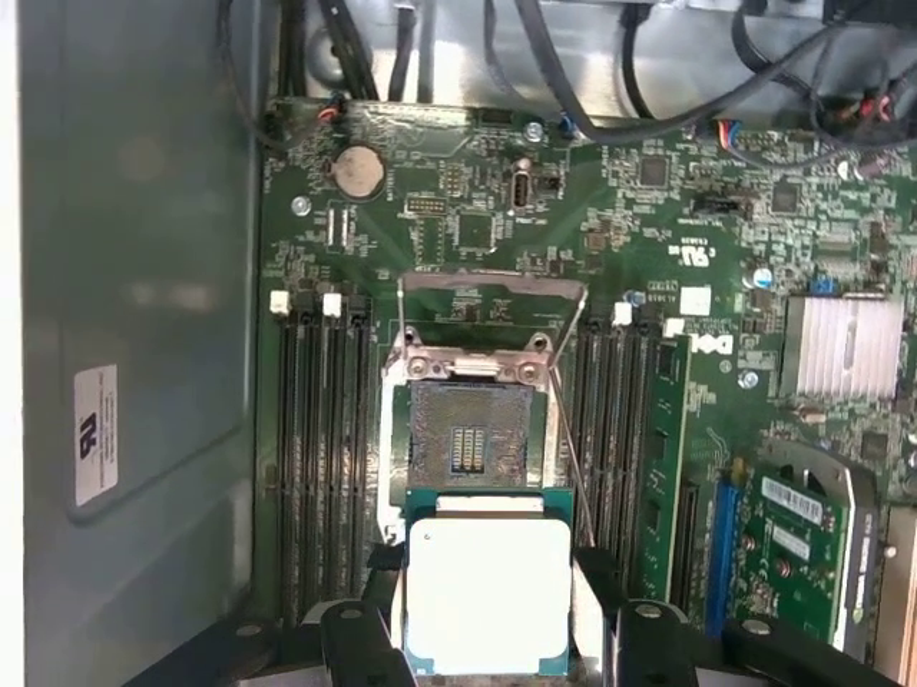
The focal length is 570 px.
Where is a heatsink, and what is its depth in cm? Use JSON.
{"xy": [841, 349], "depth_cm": 23.8}
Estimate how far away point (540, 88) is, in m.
0.247
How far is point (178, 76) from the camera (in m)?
0.160
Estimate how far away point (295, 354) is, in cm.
23.8
